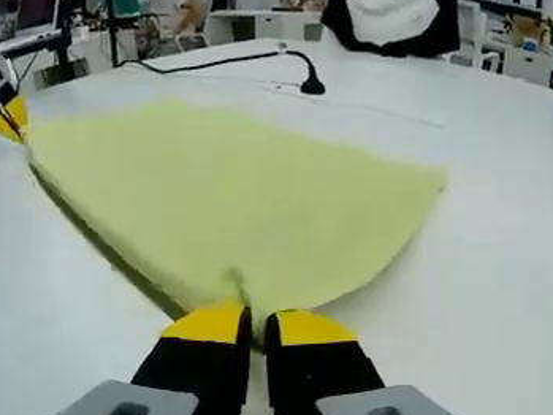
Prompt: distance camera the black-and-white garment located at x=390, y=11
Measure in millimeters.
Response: 889mm

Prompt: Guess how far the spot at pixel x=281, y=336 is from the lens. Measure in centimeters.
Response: 9.4cm

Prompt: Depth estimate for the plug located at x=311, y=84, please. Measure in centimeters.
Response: 46.1cm

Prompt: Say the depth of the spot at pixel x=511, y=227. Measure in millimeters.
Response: 205mm

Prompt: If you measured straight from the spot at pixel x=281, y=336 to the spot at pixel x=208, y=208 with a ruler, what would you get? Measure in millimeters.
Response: 121mm

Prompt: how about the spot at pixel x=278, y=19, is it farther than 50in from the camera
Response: yes

